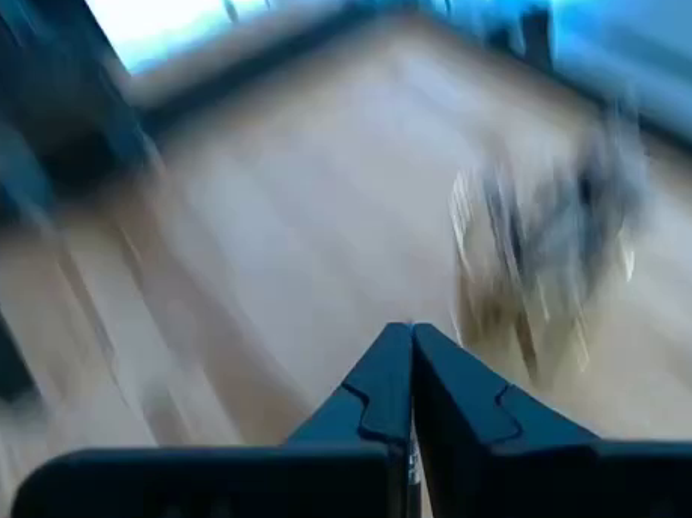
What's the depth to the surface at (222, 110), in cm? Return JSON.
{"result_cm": 45.7}

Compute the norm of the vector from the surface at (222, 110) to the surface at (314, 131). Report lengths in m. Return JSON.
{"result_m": 0.097}

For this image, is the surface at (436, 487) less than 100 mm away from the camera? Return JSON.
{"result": true}

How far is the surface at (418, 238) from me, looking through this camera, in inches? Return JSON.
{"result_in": 13.5}

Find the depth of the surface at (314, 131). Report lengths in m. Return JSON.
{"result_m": 0.423}

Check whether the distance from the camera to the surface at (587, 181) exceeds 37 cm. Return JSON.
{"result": false}

